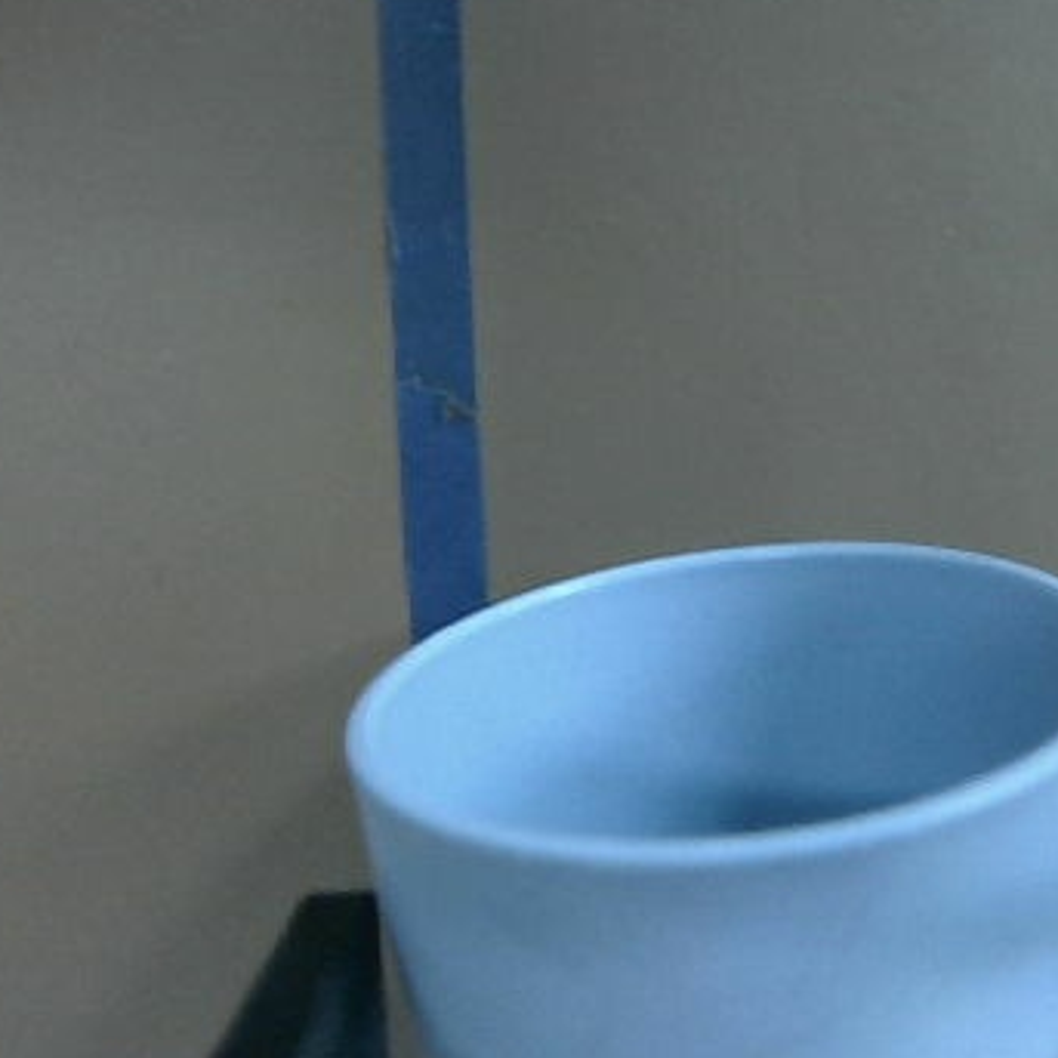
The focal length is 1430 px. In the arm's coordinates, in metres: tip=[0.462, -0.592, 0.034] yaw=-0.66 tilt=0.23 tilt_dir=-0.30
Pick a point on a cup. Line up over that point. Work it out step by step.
Cup: pixel (757, 892)
Going straight down, the gripper lands at: (806, 918)
Error right in the picture ≈ -0.016 m
Error up in the picture ≈ 0.018 m
Picture right, in the arm's axes = (cos(yaw), sin(yaw)) = (cos(-0.66), sin(-0.66)) = (0.790, -0.613)
Picture up, in the arm's axes = (-sin(yaw), cos(yaw)) = (0.613, 0.790)
Move = error right · picture right + error up · picture up = -0.016 · (0.790, -0.613) + 0.018 · (0.613, 0.790) = (-0.002, 0.024) m
Target = tip + move = (0.462, -0.592) + (-0.002, 0.024) = (0.460, -0.568) m
Length of the move = √((-0.002)² + 0.024²) = 0.024 m
Lined up before the move (within 0.02 m)? 0.024 ≥ 0.02, so no
